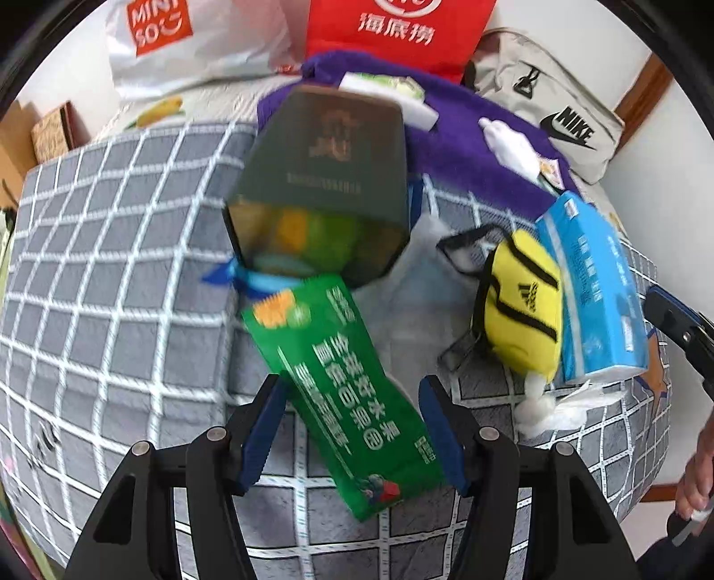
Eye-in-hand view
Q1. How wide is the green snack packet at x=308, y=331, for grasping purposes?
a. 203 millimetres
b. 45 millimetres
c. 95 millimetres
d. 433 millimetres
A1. b. 45 millimetres

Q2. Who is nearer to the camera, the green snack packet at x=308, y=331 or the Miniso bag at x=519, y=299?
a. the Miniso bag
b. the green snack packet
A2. b. the green snack packet

